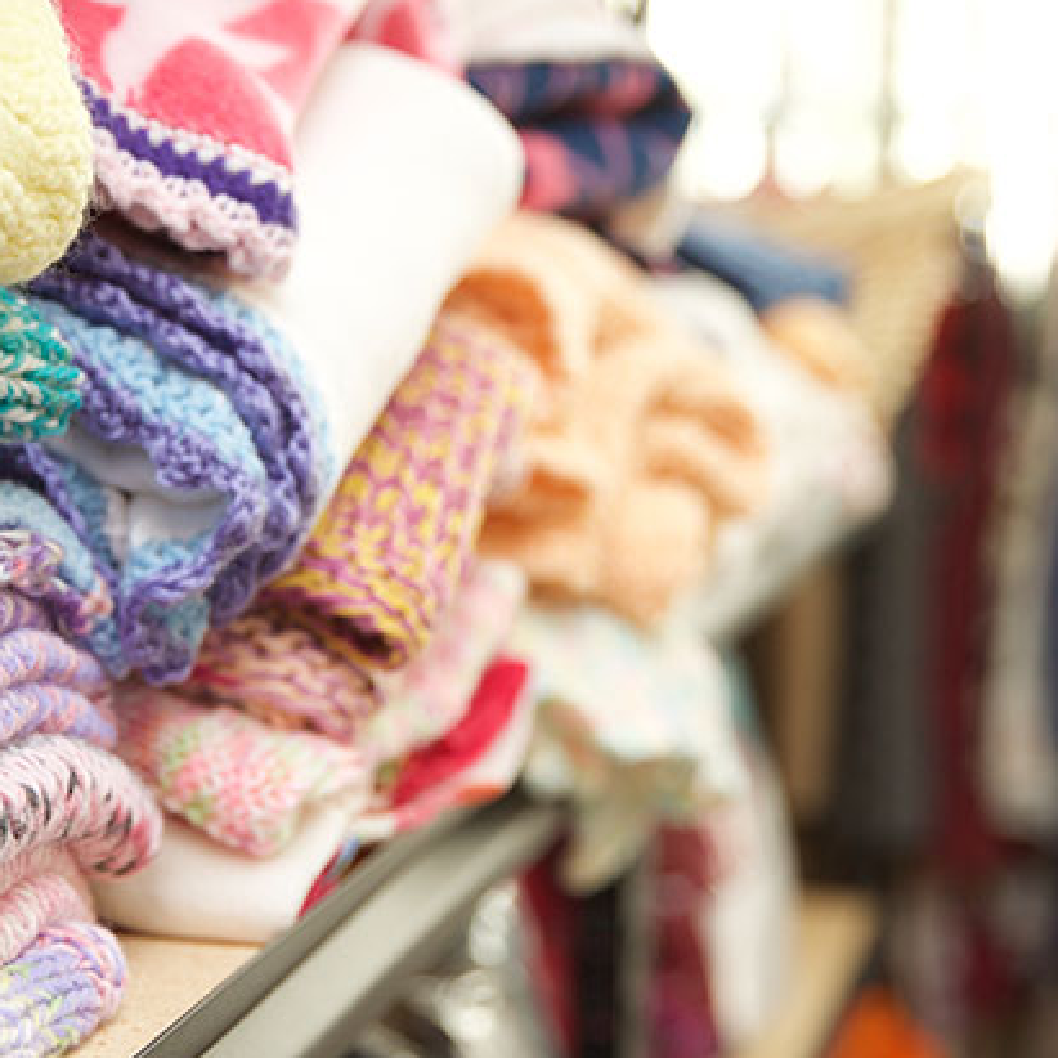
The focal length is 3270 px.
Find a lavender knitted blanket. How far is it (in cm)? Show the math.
Position in the image: (171, 451)
Endpoints: (140, 261), (186, 673)
Size in the image = √((186 - 140)² + (673 - 261)²) = 415 px
Real size ≈ 15.7 cm
Distance from the camera = focal length · real size / size in the image = 3270 · 15.7 / 415 = 123.7 cm
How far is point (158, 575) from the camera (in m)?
1.211
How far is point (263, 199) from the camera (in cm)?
125.7
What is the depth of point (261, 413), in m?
1.241
